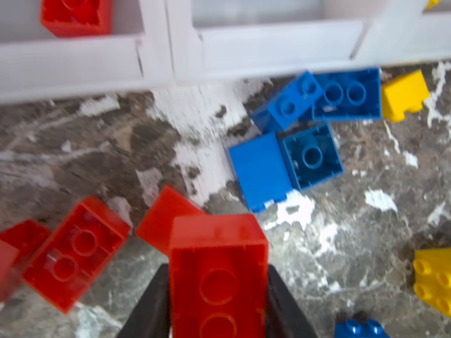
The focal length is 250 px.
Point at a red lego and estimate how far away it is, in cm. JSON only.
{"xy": [66, 265], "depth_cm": 13.7}
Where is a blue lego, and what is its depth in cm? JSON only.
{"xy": [310, 152], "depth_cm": 16.1}
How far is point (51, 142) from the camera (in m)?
0.157
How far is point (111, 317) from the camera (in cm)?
15.8
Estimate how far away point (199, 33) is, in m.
0.122
